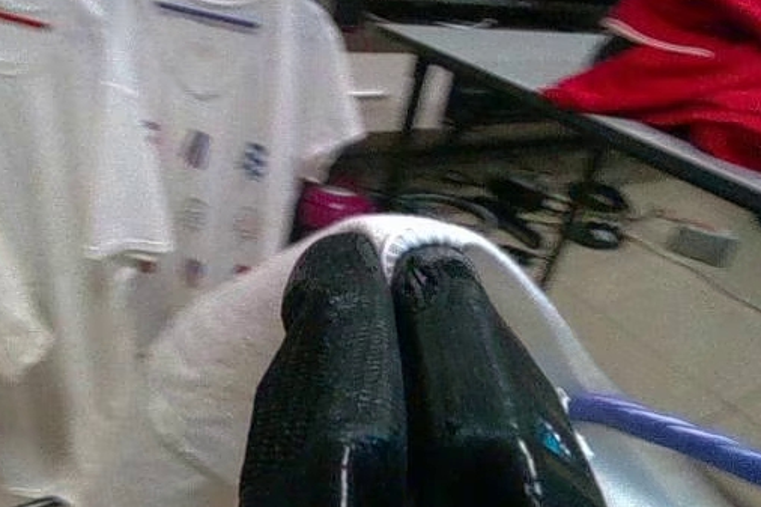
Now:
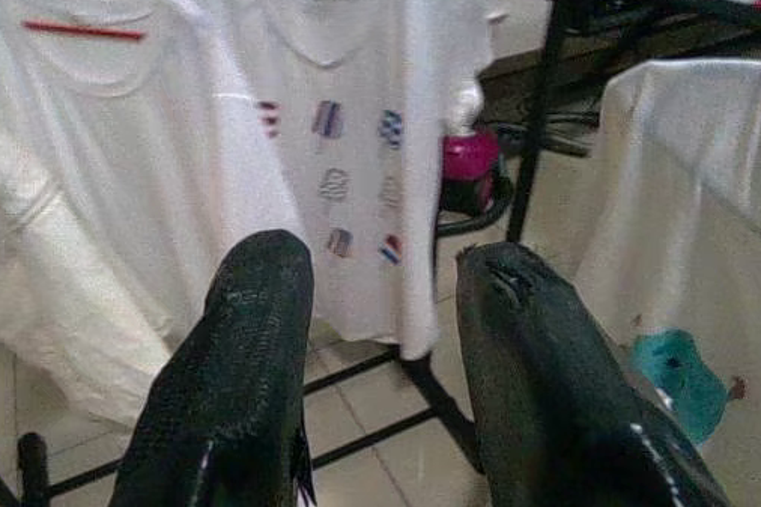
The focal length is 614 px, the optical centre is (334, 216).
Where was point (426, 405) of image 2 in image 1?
hidden
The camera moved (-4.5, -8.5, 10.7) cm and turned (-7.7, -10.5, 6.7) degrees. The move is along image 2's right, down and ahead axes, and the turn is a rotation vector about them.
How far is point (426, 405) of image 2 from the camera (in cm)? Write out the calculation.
In image 1: hidden, so can't triangulate
Depth ≈ 101.6 cm
